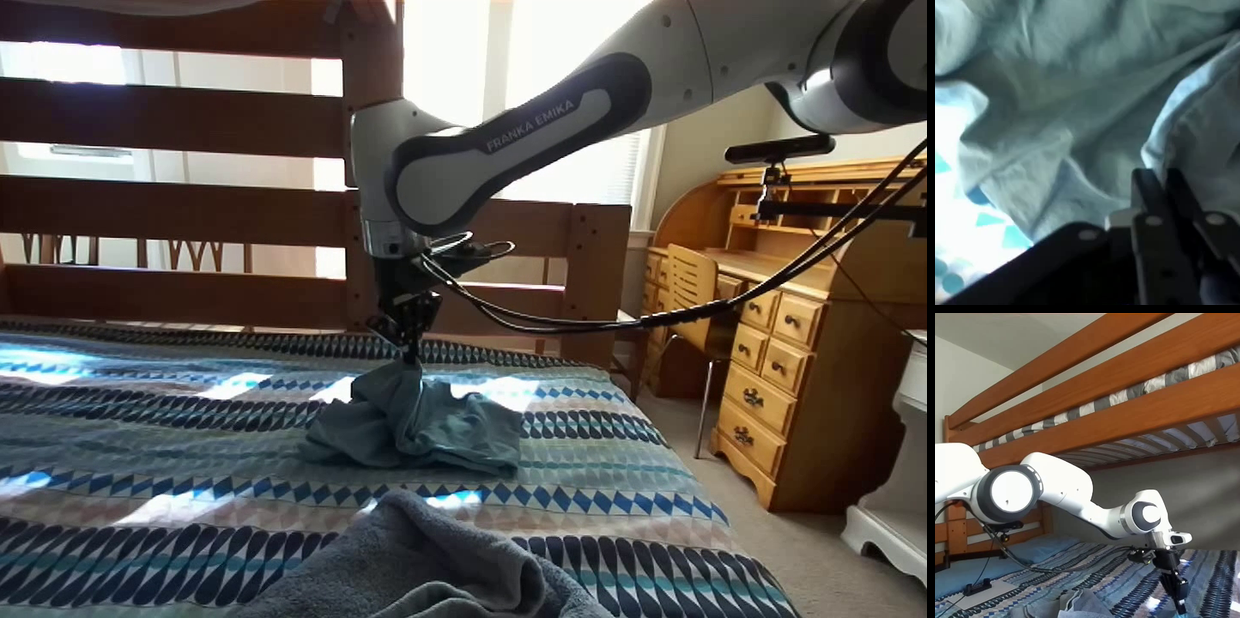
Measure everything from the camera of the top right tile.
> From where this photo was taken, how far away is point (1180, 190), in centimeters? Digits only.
15.3
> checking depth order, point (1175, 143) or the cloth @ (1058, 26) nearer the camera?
point (1175, 143)
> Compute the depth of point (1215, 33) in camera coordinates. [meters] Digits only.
0.245
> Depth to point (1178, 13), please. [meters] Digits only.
0.243
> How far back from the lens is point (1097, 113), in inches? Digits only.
9.8
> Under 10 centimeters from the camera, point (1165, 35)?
no
